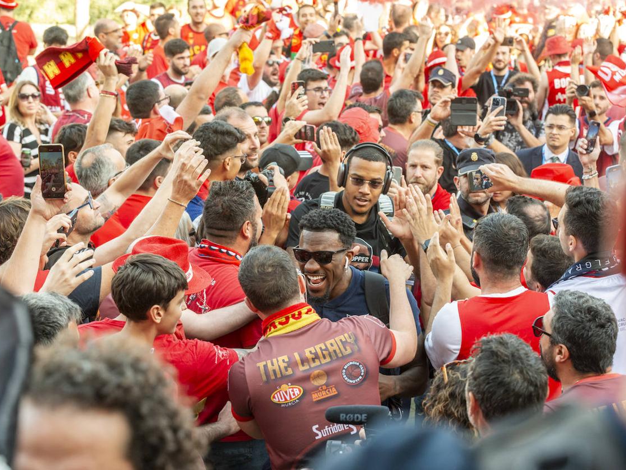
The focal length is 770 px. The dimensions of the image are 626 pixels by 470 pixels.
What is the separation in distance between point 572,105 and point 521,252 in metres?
7.01

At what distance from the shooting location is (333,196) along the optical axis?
5.28 m

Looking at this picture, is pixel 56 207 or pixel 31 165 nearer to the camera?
pixel 56 207

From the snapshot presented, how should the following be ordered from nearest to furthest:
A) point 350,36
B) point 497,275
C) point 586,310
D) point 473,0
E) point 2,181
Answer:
point 586,310
point 497,275
point 2,181
point 350,36
point 473,0

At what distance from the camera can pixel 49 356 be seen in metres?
1.24

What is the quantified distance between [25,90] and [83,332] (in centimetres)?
479

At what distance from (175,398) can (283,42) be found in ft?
42.4

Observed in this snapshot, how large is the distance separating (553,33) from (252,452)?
12532mm

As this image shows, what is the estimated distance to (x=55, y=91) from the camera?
9516mm

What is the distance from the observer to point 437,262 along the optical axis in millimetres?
3970

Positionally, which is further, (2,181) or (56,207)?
(2,181)

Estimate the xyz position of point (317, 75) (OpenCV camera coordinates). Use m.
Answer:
(0.05, -1.85, 8.91)

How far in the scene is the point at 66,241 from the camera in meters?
4.48

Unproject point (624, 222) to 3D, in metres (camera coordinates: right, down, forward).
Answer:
(0.27, -0.01, 0.67)

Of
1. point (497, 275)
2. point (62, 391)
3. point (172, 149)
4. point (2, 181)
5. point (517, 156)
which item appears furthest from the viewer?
point (517, 156)

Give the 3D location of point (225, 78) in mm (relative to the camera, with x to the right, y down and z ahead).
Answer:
(-1238, -2211, 10861)

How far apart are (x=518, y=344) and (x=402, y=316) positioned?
113 cm

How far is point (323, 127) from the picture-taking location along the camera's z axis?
6.09 meters

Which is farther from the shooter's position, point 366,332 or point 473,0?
point 473,0

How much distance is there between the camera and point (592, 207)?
12.7ft

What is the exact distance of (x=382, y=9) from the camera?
15.6 m

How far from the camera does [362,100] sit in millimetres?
9902

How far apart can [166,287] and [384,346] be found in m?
0.98
